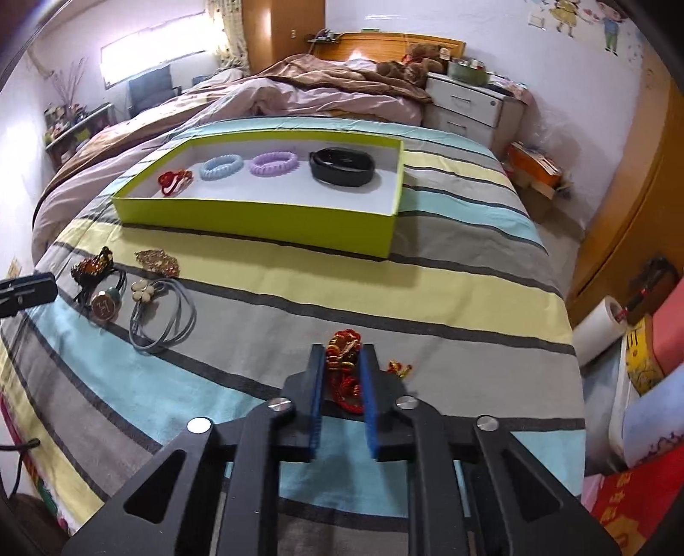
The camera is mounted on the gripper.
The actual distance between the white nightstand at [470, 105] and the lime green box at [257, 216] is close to 118.7 cm.
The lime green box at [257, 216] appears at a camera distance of 16.4 cm.
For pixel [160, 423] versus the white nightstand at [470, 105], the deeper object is the white nightstand at [470, 105].
